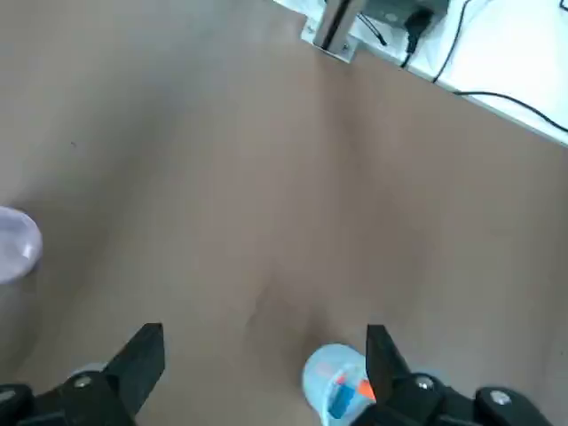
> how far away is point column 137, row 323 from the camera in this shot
Estimated at 38.5 centimetres.
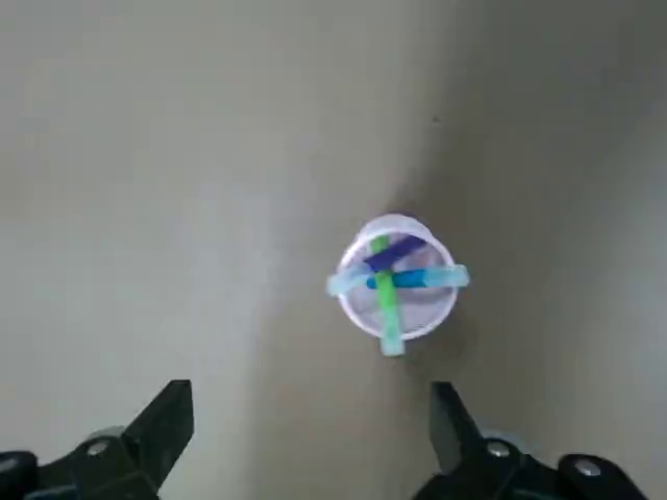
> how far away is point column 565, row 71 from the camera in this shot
Estimated at 33.7 centimetres.
